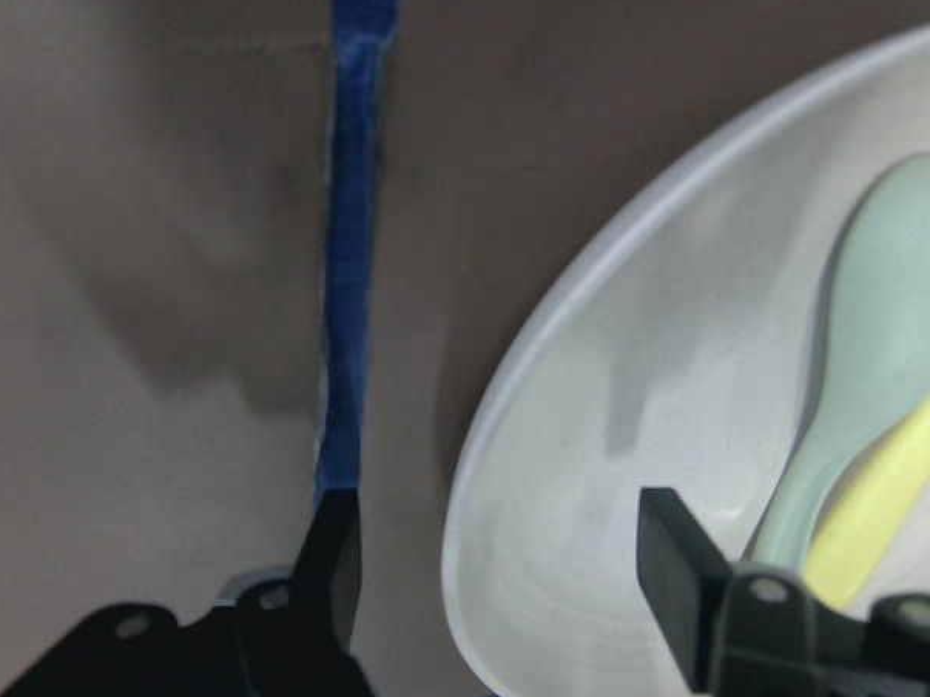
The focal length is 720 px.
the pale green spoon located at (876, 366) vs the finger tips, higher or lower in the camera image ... higher
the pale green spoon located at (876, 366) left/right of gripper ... right
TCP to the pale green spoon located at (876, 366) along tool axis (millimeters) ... 14
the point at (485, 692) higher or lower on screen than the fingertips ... lower
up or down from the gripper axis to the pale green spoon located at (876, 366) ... up
